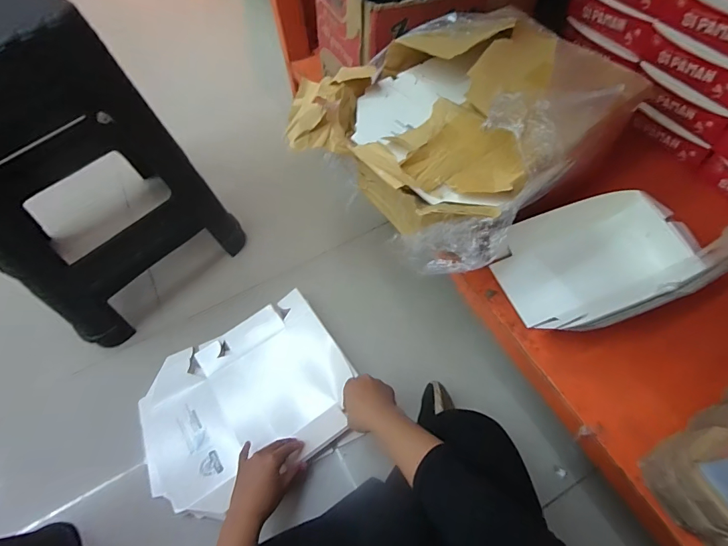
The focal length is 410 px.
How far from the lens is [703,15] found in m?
0.57

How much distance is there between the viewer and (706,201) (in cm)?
69.0

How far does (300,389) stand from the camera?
74.1 centimetres

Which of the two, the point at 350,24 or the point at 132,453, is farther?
the point at 132,453

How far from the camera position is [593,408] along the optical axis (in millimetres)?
530

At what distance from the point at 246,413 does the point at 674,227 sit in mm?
731

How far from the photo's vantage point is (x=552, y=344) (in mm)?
567

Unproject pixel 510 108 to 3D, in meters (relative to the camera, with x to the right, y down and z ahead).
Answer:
(0.186, -0.208, 0.513)

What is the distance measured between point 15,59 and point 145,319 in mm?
490

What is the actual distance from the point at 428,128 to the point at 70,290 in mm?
630

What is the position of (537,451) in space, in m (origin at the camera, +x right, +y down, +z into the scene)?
(0.277, 0.284, 0.656)

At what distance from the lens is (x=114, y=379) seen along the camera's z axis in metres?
0.83

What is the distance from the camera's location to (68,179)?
888 mm

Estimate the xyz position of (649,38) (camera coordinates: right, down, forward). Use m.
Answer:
(0.470, -0.385, 0.663)

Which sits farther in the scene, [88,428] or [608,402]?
[88,428]

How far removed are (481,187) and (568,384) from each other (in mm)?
288

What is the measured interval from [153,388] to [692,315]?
861 millimetres

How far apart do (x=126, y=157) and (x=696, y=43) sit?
1.13m

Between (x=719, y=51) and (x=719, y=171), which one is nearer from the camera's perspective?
(x=719, y=51)

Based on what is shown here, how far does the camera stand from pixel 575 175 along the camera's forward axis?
23.77 inches

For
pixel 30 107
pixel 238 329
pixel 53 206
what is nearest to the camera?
pixel 30 107

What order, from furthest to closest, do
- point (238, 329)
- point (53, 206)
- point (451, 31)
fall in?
point (53, 206)
point (238, 329)
point (451, 31)

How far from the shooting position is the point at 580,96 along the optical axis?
0.51 m
